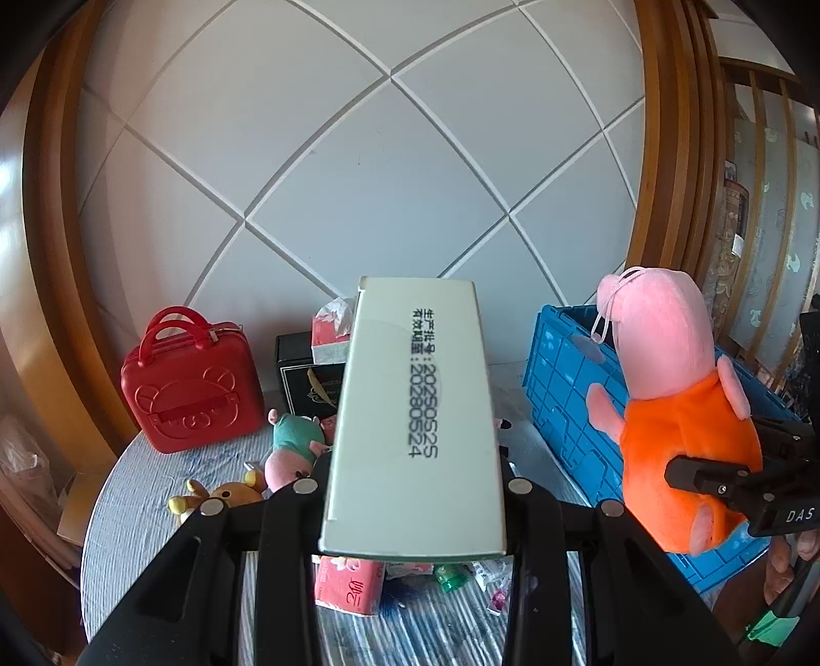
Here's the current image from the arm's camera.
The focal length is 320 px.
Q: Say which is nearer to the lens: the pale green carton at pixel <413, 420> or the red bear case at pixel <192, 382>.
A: The pale green carton
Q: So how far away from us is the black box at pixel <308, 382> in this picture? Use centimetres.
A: 61.0 cm
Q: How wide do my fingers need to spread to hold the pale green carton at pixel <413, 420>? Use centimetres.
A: 4.3 cm
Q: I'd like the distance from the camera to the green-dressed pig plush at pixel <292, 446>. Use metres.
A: 0.492 m
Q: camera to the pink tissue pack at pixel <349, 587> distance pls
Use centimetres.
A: 32.9 cm
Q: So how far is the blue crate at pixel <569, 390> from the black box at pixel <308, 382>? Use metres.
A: 0.495 m
